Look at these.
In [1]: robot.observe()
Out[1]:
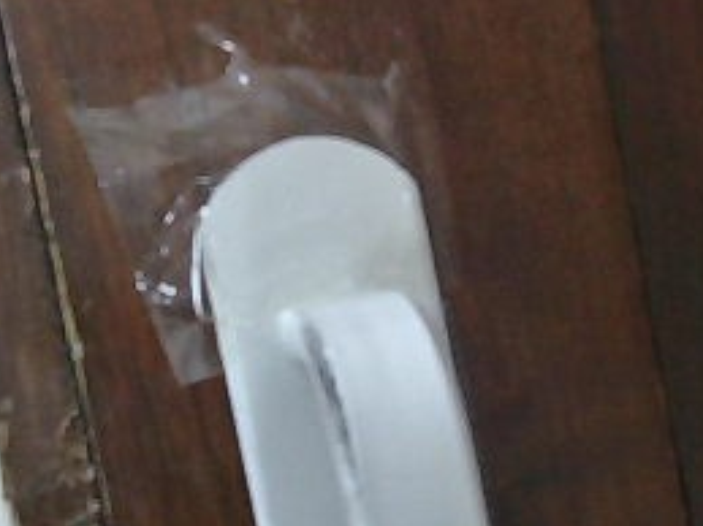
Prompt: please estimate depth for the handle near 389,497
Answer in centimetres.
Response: 14.1 cm.

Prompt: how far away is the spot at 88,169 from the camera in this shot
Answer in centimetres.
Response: 18.0 cm.

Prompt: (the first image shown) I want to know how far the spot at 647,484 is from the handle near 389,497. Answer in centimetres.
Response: 6.4 cm.

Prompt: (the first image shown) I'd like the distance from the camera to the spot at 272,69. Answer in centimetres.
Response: 18.5 cm.

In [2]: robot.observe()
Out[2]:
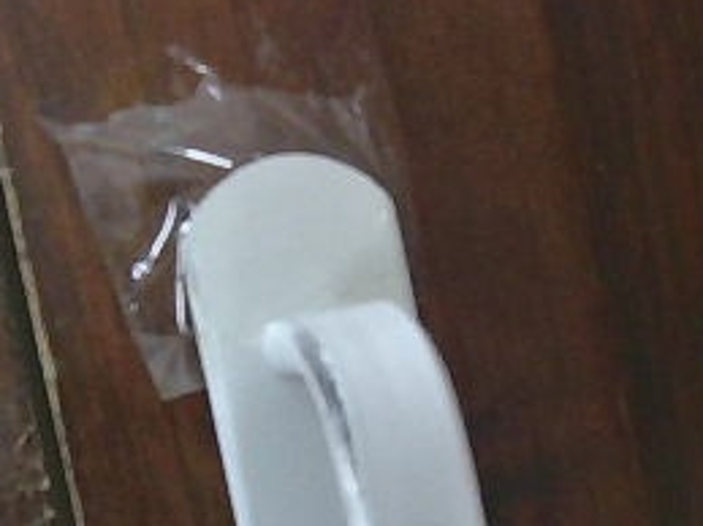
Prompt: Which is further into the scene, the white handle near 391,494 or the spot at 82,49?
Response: The spot at 82,49.

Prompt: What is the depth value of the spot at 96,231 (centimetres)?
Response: 20.1 cm.

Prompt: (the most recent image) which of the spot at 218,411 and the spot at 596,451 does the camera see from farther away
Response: The spot at 596,451.

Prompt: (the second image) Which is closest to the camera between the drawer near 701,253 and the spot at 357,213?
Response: The spot at 357,213.

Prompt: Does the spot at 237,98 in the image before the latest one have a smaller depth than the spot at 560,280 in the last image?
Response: Yes.

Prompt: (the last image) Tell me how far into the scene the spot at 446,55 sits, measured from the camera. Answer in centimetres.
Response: 21.4 cm.

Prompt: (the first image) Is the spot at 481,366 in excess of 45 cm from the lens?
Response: No.

